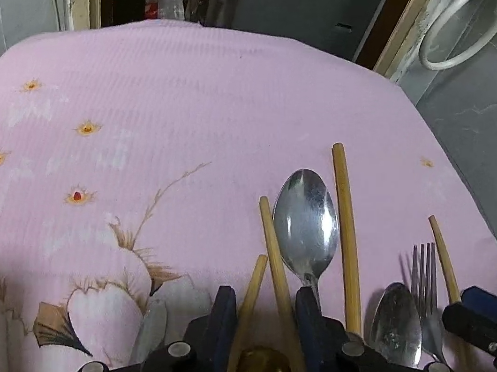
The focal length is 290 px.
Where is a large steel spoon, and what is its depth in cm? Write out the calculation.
Location: (304, 218)
Endpoints: (294, 173), (318, 278)
Size in the image = √((318 − 294)² + (278 − 173)²) = 108 px
True size ≈ 5.7 cm
Depth = focal length × true size / size in the image = 290 × 5.7 / 108 = 15.3 cm
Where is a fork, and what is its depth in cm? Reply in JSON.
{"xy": [424, 268], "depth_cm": 16.3}
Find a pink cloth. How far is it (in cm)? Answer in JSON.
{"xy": [86, 137], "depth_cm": 14.2}
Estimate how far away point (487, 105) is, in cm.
46.1
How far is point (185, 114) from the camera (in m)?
0.171
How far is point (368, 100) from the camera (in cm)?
25.1
